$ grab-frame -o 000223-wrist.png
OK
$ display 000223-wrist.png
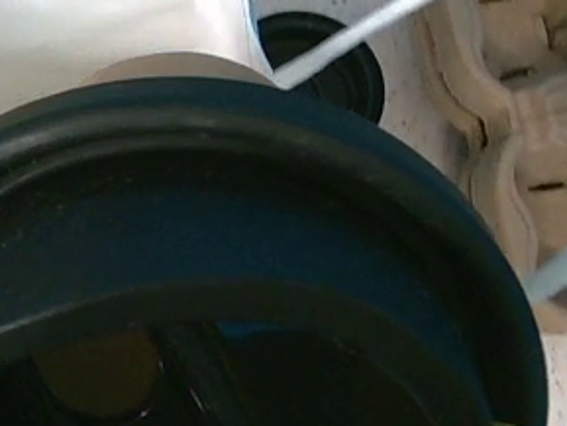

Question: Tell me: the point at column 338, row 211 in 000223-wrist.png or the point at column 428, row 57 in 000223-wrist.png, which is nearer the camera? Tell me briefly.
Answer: Should be the point at column 338, row 211 in 000223-wrist.png.

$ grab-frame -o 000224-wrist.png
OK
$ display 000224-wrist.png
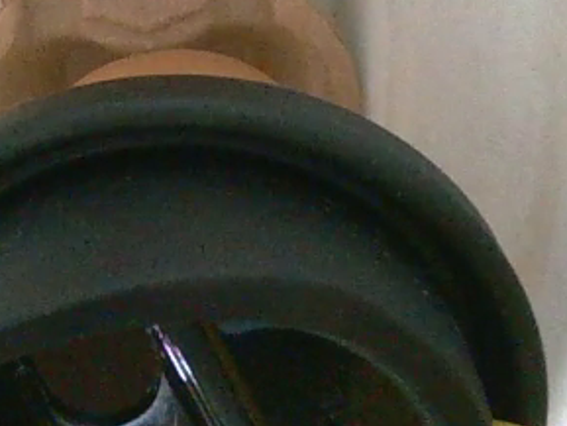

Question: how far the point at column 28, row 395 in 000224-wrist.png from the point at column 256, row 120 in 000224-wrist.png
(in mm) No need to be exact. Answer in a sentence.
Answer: It comes to 35 millimetres.

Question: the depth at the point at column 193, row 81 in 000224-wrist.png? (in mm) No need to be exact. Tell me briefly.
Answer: Approximately 80 millimetres.

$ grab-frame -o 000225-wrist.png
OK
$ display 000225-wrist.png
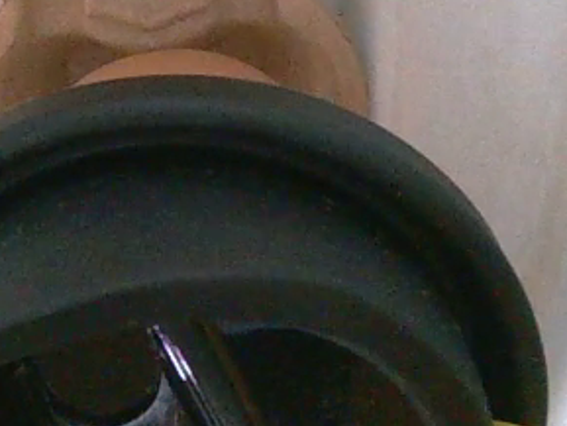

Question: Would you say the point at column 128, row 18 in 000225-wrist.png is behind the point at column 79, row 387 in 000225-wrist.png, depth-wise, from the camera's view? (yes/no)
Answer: Yes.

